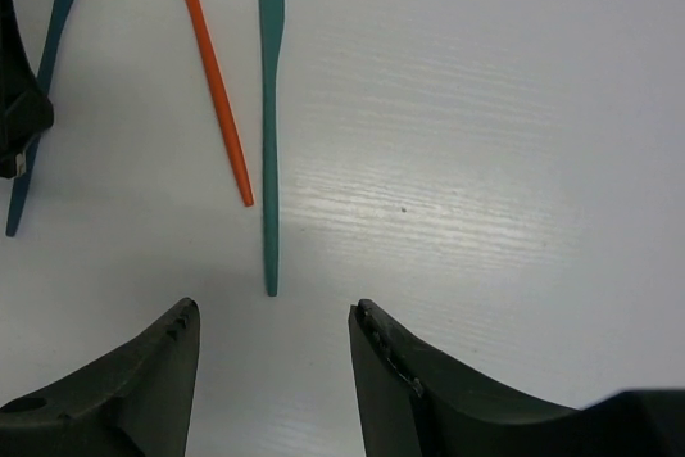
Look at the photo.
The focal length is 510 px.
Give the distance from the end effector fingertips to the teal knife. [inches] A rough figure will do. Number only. 6
